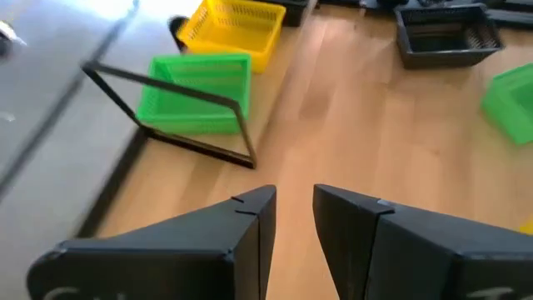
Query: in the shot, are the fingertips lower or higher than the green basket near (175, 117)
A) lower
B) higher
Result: A)
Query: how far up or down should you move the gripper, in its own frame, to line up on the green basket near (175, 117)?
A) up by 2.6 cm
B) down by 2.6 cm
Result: B)
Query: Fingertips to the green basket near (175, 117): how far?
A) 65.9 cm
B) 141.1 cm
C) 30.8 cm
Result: C)
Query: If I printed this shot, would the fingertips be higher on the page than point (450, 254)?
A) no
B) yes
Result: B)
